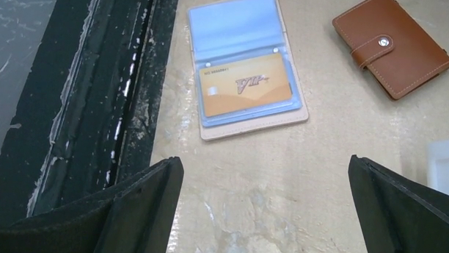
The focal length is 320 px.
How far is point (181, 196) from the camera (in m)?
0.288
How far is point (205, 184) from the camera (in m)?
0.292
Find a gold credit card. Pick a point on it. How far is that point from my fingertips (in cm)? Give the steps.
Where the fingertips would meet: pixel (265, 153), depth ~ 14.8 cm
Gold credit card: pixel (243, 84), depth ~ 31.8 cm
Ahead = object depth - fingertip depth = 31.8 - 14.8 = 17.0 cm
Right of the fingertips ~ -2.4 cm
Down from the fingertips ~ -3.8 cm
Straight-line distance = sqrt(ahead**2 + right**2 + down**2) = sqrt(17.0**2 + (-2.4)**2 + (-3.8)**2) = 17.6 cm
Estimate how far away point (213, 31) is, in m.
0.344
